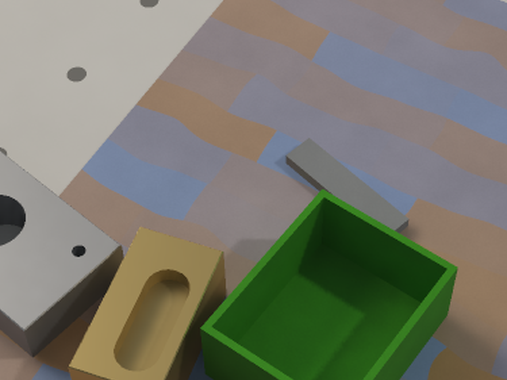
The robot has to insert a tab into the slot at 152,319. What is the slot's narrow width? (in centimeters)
around 2 centimetres
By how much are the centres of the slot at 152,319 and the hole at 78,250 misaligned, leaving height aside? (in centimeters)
around 5 centimetres
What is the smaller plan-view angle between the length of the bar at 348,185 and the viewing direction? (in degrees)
around 41 degrees
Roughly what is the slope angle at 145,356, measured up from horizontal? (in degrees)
around 0 degrees
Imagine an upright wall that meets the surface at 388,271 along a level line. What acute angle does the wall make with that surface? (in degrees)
around 0 degrees
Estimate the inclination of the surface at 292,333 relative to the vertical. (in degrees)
around 90 degrees
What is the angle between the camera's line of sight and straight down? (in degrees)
around 36 degrees
